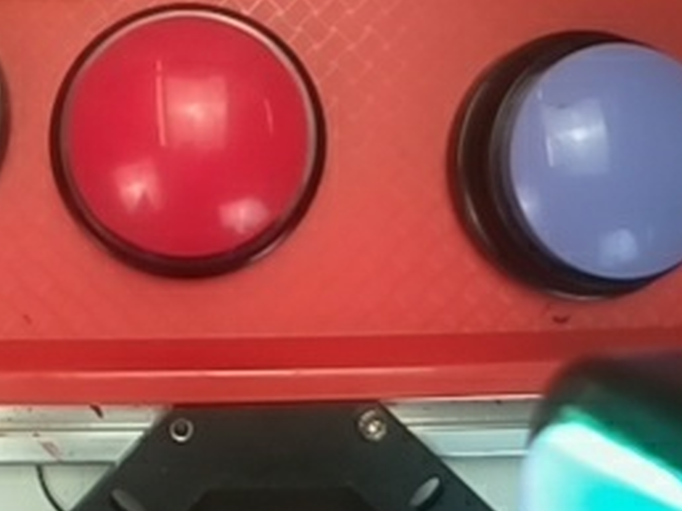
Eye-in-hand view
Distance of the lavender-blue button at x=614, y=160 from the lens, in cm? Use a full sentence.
Seen from the camera, the lavender-blue button at x=614, y=160 lies at a depth of 27.3 cm.
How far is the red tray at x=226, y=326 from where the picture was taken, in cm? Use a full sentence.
The distance between the lens and the red tray at x=226, y=326 is 29.5 cm.
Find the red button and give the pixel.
x=189, y=133
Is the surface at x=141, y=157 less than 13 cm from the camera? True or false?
False
